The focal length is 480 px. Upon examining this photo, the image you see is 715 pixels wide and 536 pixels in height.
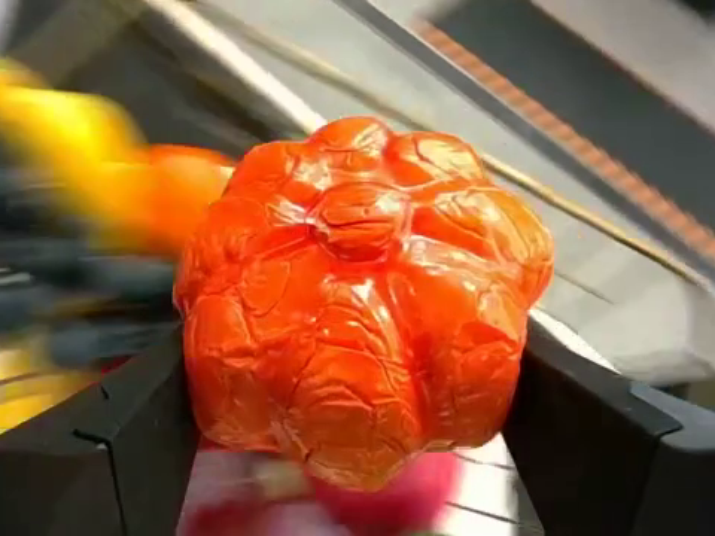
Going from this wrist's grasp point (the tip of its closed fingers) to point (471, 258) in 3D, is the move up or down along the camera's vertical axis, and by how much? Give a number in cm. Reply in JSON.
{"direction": "up", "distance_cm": 1.9}

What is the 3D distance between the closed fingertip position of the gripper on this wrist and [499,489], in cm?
21.5

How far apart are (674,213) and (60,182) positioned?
1.705m

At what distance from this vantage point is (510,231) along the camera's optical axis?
91mm

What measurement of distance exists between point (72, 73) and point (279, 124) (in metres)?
0.149

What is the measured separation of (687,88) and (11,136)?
2.155 meters

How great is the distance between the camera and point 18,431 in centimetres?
5.9

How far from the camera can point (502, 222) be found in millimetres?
91

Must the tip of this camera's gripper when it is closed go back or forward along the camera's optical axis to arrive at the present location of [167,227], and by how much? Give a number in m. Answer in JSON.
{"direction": "forward", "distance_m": 0.055}

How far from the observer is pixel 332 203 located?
8.5 cm

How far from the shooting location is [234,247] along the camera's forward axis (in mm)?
86

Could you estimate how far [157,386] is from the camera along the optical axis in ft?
0.235

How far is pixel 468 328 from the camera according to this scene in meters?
0.080

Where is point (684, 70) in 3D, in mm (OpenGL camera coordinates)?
(1165, 707, -1829)

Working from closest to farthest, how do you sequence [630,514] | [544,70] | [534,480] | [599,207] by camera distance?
[630,514] → [534,480] → [599,207] → [544,70]

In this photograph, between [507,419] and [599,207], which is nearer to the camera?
[507,419]

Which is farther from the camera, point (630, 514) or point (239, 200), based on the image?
point (239, 200)

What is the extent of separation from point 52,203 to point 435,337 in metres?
0.133

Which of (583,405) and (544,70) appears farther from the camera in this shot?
(544,70)

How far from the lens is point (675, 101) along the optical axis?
1.741 m

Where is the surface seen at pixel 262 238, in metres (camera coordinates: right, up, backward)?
(-0.017, 0.005, -0.086)

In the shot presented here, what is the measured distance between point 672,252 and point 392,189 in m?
1.607

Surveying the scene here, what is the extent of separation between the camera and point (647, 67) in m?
1.789

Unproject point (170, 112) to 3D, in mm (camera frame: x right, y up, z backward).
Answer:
(-130, 108, -325)

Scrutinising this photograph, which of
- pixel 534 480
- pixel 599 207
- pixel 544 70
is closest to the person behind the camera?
pixel 534 480

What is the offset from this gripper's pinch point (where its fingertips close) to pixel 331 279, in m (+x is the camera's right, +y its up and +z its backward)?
(-0.005, 0.016, 0.029)
